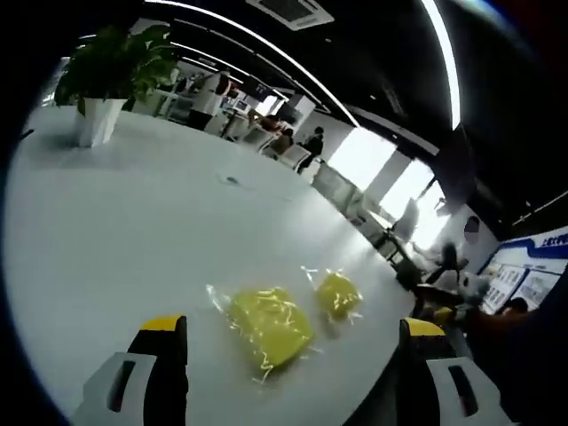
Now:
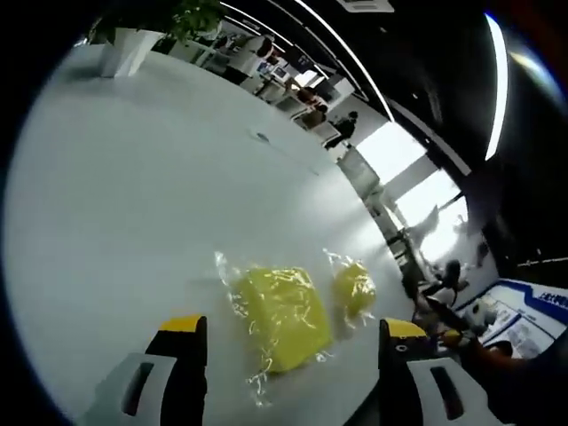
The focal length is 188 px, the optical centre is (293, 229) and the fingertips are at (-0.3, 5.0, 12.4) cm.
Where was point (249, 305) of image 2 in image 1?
[238, 320]
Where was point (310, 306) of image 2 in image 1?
[290, 314]
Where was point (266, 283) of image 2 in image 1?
[249, 302]
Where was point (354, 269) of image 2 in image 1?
[333, 279]
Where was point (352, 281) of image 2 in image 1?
[332, 289]
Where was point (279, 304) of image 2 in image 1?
[261, 316]
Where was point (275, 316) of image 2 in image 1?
[259, 325]
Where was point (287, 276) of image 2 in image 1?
[267, 294]
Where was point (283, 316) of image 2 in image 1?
[266, 325]
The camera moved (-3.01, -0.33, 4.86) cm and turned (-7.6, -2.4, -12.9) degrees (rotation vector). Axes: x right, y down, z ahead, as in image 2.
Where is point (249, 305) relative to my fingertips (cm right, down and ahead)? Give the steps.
Match in image 1: (238, 320)
Lens distortion: too large to triangulate
Depth by eye ≈ 13.4 cm
Right of the camera ≈ -3.4 cm
Down from the camera ≈ 5.8 cm
From the fingertips = (right, down, depth) − fingertips = (-3.4, 5.8, 13.4) − (-0.3, 5.0, 12.4) = (-3.1, 0.8, 1.0) cm
Between the fingers? maybe
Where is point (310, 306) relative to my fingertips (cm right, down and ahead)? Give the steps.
Match in image 1: (290, 314)
Lens distortion: too large to triangulate
Depth by eye ≈ 16.5 cm
Right of the camera ≈ 1.5 cm
Down from the camera ≈ 7.1 cm
From the fingertips = (right, down, depth) − fingertips = (1.5, 7.1, 16.5) − (-0.3, 5.0, 12.4) = (1.8, 2.1, 4.1) cm
Between the fingers? no
